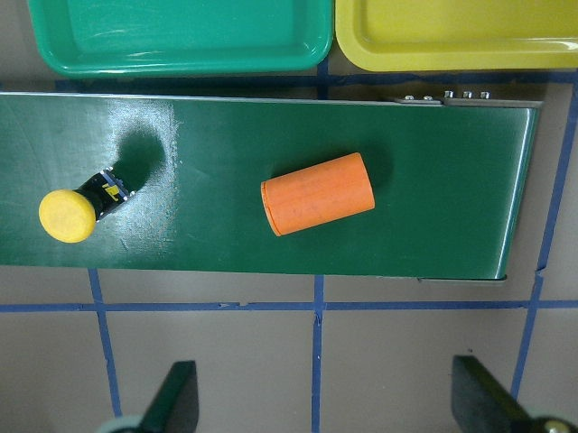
I'm trying to aim at the yellow button — tell me the sideways and up/down shift. (in mm) Use a full sentence.

Getting the TCP in line with the yellow button takes 170 millimetres to the left and 43 millimetres up.

How should I move — left/right, up/down — so the gripper aims at the orange cylinder? (in mm) Use a full sentence.

The alignment correction needed for the orange cylinder in the gripper frame is 16 millimetres to the right and 59 millimetres up.

Approach-axis distance from fingertips to the yellow button, please. (in mm) Use a full sentence.

The remaining forward travel before the fingers are even with the yellow button is 141 millimetres.

The orange cylinder — how far ahead of the fingertips along the approach axis? (in mm) Use a full sentence.

The gripper's remaining advance to be level with the orange cylinder is 169 millimetres.

